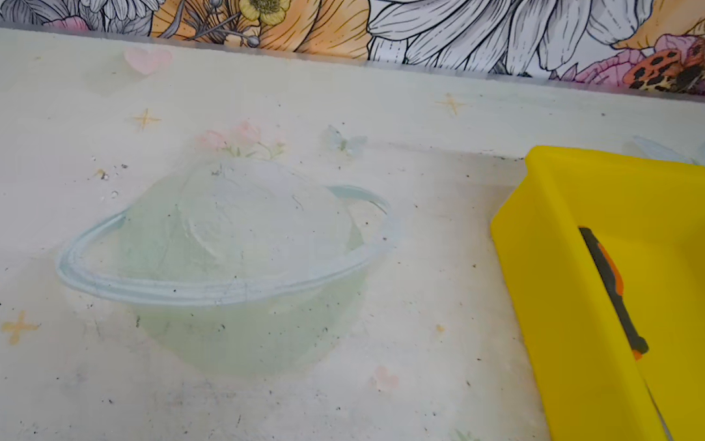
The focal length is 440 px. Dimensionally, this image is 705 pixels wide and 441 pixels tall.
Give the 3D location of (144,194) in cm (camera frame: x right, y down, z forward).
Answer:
(-17.3, -2.1, 33.7)

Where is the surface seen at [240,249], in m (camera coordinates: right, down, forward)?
(-0.089, 0.021, 0.333)

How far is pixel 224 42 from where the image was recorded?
0.53 m

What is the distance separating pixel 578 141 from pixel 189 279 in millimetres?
429

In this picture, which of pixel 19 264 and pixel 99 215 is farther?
pixel 99 215

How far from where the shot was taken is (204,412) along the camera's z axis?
25.3 centimetres

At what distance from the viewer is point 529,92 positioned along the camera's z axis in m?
0.58

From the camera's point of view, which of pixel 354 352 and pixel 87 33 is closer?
pixel 354 352

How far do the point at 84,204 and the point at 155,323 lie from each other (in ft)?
0.39

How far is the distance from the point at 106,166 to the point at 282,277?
0.18 metres

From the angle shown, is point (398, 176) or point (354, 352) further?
point (398, 176)

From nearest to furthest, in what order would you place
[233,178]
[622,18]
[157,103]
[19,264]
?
[19,264] → [233,178] → [157,103] → [622,18]

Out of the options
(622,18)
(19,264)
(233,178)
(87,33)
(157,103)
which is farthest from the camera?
(622,18)

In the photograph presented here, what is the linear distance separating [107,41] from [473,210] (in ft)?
1.36

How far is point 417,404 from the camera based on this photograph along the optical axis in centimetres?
30.2

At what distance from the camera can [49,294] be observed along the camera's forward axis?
261mm

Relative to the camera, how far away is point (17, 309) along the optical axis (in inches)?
9.74

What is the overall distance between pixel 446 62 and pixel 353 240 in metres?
0.32

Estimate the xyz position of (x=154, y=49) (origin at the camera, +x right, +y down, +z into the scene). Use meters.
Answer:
(-0.220, -0.180, 0.457)

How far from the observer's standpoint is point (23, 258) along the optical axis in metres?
0.27

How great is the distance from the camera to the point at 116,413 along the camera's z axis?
234mm

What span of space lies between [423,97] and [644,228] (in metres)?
0.22

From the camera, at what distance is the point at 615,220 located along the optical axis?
43.0 centimetres
